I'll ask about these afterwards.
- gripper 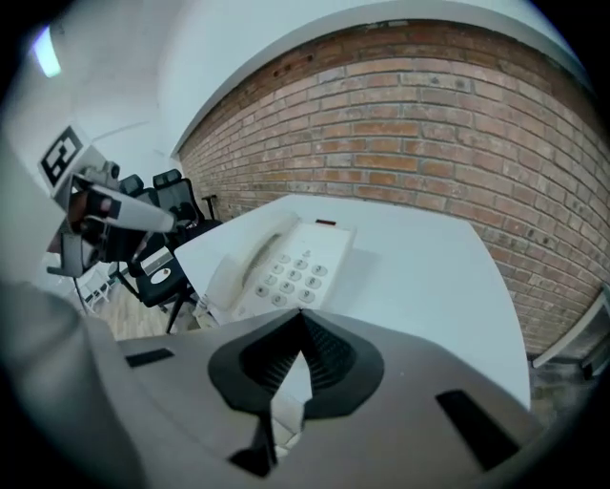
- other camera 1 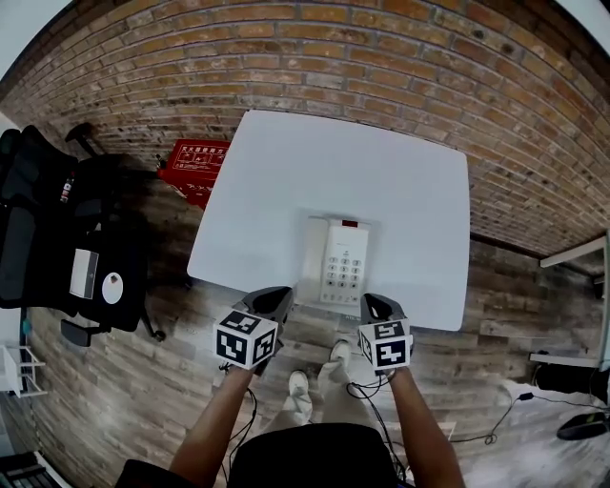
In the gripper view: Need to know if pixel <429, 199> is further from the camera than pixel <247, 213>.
no
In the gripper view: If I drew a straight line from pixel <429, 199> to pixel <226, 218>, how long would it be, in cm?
167.4 centimetres
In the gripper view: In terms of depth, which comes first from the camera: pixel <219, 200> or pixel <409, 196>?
pixel <409, 196>
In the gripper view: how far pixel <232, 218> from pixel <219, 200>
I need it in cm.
26.4 centimetres
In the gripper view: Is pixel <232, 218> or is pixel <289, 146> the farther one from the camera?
pixel <232, 218>
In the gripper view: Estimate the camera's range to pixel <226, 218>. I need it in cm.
146.1 centimetres
